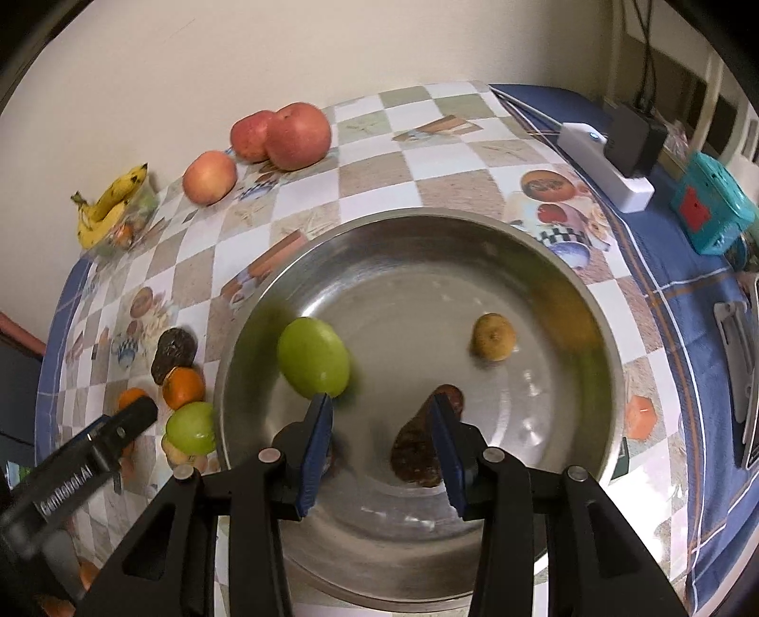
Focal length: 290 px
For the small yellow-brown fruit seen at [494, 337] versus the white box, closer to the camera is the small yellow-brown fruit.
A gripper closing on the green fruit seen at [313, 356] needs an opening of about 4 cm.
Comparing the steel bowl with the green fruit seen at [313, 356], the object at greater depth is the steel bowl.
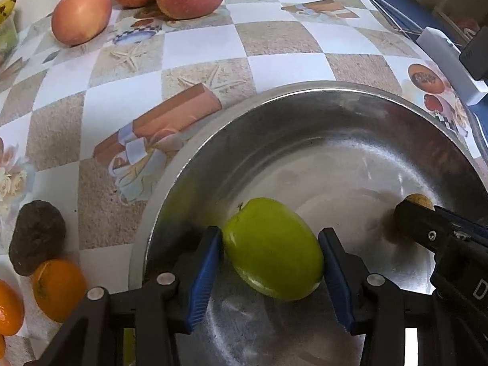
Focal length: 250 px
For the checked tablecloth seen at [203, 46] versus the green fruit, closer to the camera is the green fruit.
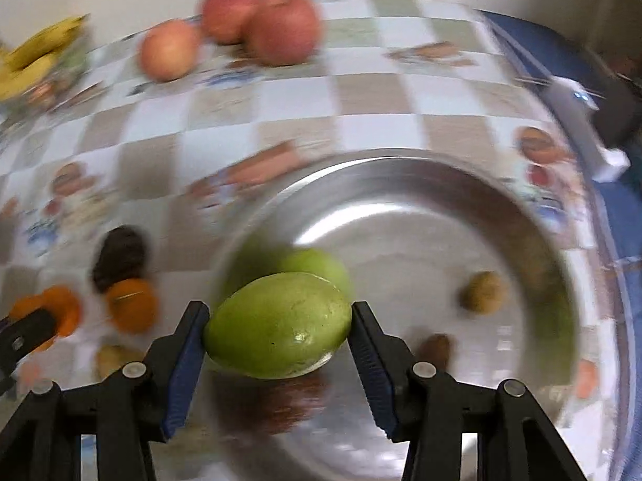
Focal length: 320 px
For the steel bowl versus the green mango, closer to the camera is the green mango.
